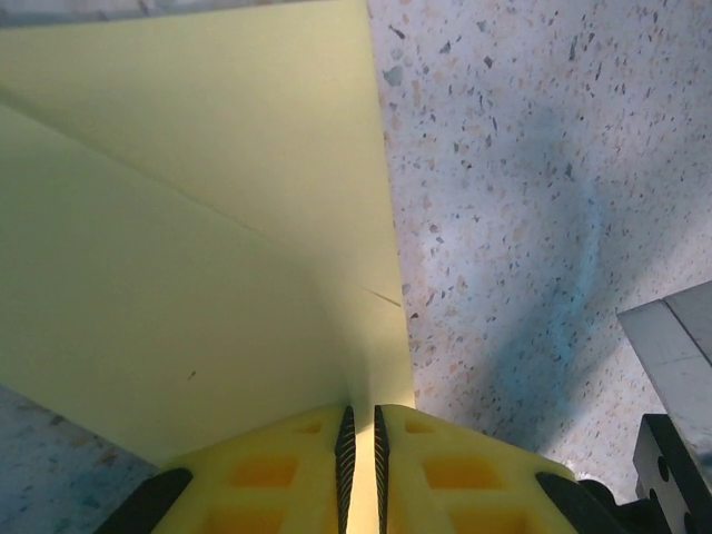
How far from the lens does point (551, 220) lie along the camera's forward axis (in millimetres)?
126

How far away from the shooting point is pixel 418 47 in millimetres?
80

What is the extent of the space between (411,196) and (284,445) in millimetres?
53

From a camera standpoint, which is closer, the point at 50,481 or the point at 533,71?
the point at 50,481

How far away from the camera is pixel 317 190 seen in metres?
0.074

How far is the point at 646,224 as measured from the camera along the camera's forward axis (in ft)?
0.569

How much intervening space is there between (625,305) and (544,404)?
63 mm

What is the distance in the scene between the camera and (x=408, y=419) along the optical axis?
0.080 m

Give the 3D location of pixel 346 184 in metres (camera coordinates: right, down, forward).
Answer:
(-0.002, -0.015, 0.078)

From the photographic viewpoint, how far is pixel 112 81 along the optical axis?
0.175ft

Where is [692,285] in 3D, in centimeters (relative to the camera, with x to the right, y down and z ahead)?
(18.8, 1.1, 24.0)

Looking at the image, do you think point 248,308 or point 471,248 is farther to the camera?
point 471,248

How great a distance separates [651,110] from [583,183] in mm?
46

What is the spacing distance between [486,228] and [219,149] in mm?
69

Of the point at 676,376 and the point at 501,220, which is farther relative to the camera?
the point at 501,220

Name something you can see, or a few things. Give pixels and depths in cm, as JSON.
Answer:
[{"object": "paper", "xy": [168, 279], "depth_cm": 6.3}]

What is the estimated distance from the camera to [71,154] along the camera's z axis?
0.053 meters

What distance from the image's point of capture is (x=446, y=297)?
10.5 centimetres
